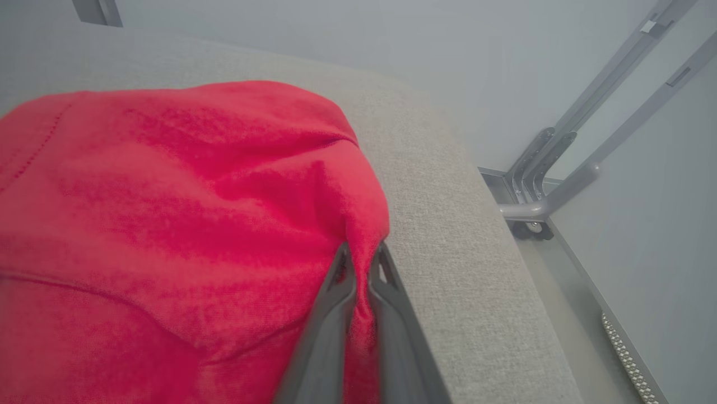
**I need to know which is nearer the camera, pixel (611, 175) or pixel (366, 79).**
Pixel (366, 79).

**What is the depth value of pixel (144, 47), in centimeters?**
About 25.5 centimetres.

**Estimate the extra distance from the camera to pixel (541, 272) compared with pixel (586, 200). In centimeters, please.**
About 10.1 centimetres.

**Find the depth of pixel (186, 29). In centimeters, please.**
About 50.4 centimetres.

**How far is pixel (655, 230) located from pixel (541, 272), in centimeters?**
About 25.3 centimetres.

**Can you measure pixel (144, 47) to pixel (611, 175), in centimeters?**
About 76.9 centimetres.

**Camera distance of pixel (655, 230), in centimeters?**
About 46.9 centimetres.

